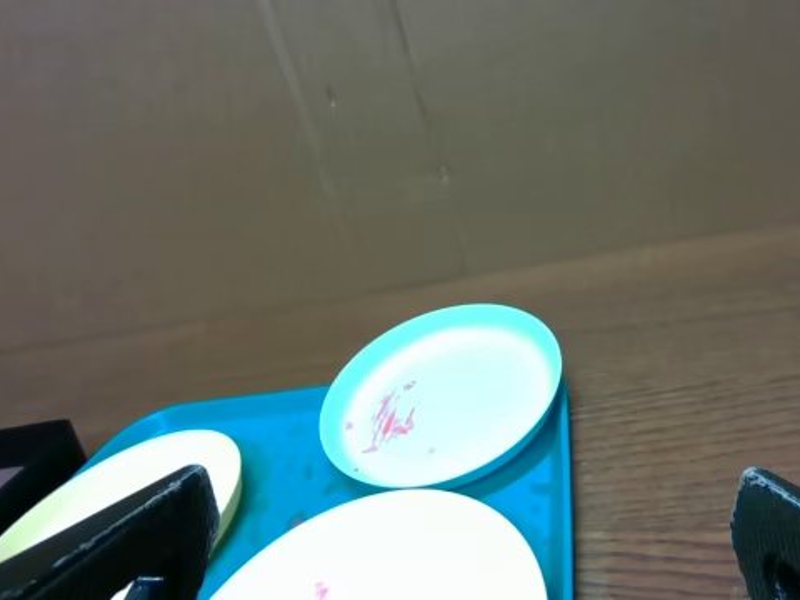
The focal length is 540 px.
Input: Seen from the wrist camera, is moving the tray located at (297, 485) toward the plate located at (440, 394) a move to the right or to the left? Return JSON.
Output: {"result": "right"}
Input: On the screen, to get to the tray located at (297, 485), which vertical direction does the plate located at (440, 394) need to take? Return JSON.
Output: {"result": "down"}
